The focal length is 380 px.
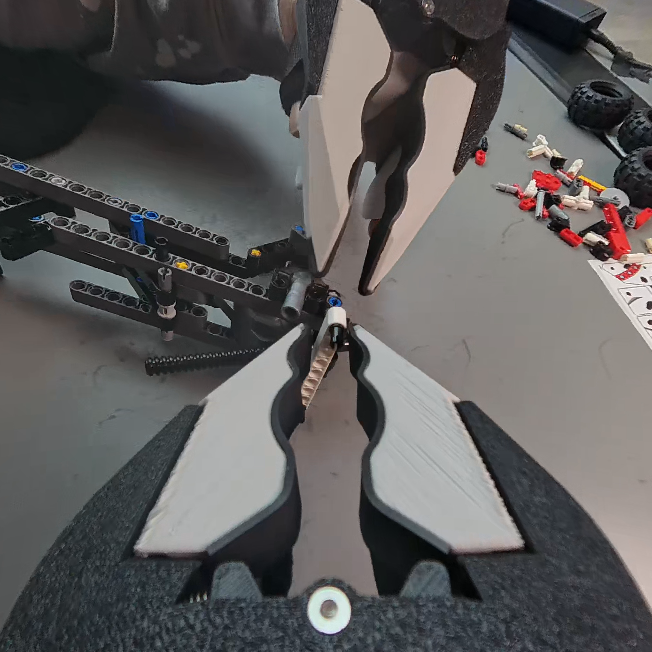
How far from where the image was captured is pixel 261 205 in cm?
27.8

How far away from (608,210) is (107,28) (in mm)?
393

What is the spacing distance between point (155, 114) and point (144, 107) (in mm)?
12

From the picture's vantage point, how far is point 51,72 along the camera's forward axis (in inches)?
11.75

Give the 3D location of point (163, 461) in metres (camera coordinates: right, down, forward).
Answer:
(-0.034, 0.029, 0.077)

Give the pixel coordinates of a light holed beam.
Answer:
[314,374]

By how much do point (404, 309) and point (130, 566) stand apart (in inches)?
8.12

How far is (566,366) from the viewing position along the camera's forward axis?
23.0cm

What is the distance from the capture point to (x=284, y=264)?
17.4 centimetres

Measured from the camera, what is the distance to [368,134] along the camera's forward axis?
20.2 cm

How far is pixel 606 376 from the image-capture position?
9.02 inches

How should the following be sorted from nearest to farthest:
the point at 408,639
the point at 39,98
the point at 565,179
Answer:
1. the point at 408,639
2. the point at 39,98
3. the point at 565,179

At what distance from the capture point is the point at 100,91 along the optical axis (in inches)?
12.41

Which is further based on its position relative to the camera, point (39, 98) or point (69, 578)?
point (39, 98)

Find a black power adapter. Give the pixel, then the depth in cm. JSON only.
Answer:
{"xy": [555, 13], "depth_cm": 49.1}

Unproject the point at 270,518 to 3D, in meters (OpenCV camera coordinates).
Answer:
(-0.010, 0.035, 0.065)

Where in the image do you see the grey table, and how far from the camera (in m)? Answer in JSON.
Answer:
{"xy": [28, 452], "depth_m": 0.167}

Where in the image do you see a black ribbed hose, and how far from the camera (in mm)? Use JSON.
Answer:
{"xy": [199, 362], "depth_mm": 168}

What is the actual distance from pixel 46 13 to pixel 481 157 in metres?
0.322

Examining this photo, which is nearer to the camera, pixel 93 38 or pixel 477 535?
pixel 477 535

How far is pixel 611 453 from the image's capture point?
0.200 meters

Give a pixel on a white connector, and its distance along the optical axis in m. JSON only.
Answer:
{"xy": [337, 318], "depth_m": 0.137}
